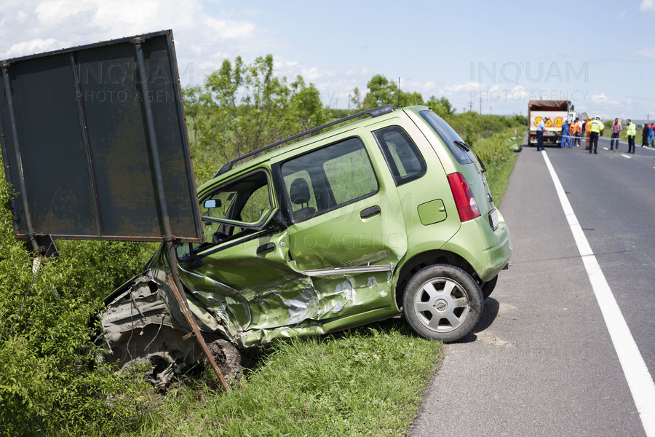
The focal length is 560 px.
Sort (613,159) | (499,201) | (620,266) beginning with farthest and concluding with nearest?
(613,159) > (499,201) > (620,266)

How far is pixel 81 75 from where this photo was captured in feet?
14.9

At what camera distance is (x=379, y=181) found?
4.76 metres

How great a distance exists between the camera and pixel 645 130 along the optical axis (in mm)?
37500

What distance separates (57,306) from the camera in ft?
13.2

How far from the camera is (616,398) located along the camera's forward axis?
3.70 meters

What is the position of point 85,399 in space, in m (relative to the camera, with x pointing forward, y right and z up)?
(4.16, -1.79, -1.34)

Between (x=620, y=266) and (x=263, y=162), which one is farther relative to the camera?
(x=620, y=266)

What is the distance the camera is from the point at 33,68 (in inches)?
187

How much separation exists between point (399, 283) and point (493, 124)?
73874 mm

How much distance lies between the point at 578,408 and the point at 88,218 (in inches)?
158

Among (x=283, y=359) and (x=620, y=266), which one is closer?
(x=283, y=359)

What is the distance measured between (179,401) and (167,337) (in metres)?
0.57

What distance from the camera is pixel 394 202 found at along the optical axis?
15.5 feet

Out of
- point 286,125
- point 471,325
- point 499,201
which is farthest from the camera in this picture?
point 286,125

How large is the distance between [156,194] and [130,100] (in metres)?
0.76

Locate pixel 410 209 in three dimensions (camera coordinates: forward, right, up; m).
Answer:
(4.73, 0.69, 0.08)

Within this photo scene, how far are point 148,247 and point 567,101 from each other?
106ft

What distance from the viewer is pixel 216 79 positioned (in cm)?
1748

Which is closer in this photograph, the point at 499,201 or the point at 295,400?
the point at 295,400

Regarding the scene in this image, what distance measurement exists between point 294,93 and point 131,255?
41.3ft

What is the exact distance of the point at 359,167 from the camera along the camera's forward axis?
4.88 m

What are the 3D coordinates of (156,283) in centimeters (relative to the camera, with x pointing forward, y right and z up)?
(487, -147, -56)
